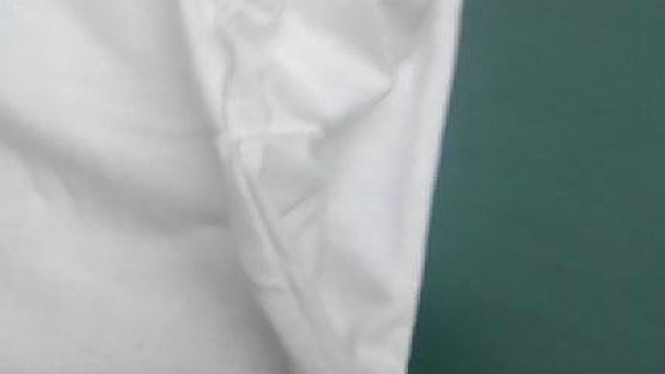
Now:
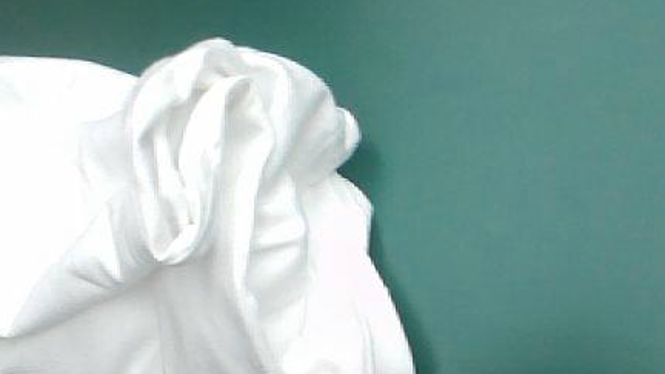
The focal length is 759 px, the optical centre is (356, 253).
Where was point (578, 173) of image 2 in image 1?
out of view
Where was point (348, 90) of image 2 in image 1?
out of view
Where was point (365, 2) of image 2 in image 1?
out of view
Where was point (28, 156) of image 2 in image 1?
out of view
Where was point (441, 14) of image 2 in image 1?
out of view
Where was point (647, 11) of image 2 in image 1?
out of view
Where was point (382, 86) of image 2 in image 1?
out of view
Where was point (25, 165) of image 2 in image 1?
out of view
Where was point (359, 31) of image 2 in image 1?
out of view
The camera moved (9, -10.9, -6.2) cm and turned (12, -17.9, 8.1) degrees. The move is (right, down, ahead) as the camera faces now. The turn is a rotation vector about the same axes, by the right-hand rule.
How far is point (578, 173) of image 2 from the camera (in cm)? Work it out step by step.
Same point in image 1: out of view, so can't triangulate
Depth by eye ≈ 27.5 cm
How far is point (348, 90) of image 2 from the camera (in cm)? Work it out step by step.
Same point in image 1: out of view, so can't triangulate
Depth by eye ≈ 30.6 cm
